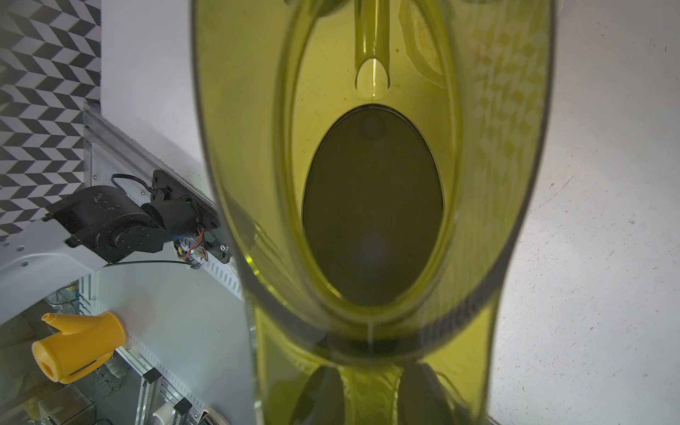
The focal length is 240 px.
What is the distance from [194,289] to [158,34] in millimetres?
407

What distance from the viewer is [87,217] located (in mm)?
284

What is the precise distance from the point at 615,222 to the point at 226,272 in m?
0.532

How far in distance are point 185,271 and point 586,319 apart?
0.625 meters

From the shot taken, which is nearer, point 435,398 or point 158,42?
point 435,398

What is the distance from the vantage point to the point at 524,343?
0.930 feet

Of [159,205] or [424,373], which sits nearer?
[424,373]

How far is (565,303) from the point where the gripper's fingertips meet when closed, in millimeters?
279

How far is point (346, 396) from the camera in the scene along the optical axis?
76 mm

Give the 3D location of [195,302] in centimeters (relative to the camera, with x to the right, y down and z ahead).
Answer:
(-32.6, 15.3, 48.0)

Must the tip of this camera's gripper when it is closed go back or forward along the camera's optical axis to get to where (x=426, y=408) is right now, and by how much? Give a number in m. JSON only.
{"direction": "back", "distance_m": 0.032}

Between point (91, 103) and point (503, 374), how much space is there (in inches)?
32.05

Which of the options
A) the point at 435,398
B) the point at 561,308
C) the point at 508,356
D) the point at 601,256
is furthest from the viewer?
the point at 508,356

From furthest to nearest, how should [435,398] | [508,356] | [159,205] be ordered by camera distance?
[159,205] → [508,356] → [435,398]

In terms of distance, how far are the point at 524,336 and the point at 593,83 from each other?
0.254m

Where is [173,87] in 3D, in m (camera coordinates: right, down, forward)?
(-0.290, -0.198, 0.375)

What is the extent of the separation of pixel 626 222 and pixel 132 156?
2.363 feet

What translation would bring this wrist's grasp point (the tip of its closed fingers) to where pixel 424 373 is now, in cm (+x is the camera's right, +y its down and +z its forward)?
(1.7, -0.5, -1.7)

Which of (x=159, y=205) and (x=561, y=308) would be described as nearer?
(x=561, y=308)

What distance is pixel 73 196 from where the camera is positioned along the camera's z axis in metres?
0.293

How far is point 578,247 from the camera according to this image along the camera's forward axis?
24.4 cm

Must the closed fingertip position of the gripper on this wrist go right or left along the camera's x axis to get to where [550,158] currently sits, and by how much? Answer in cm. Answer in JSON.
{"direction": "right", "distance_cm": 18.6}

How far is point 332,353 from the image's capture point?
106 millimetres

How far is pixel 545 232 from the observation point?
25.1 centimetres

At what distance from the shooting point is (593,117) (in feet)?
0.714

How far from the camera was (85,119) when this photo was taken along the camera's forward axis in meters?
0.465

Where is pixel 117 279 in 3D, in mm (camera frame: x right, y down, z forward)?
(-570, 127, 565)
